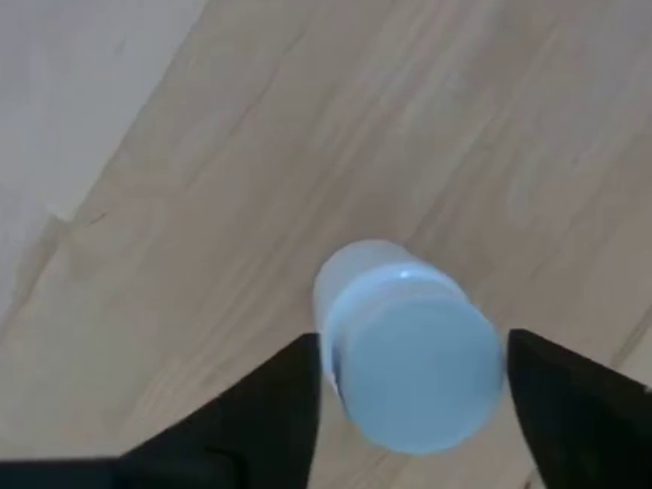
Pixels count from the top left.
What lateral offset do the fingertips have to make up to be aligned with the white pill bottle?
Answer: 0.2 centimetres left
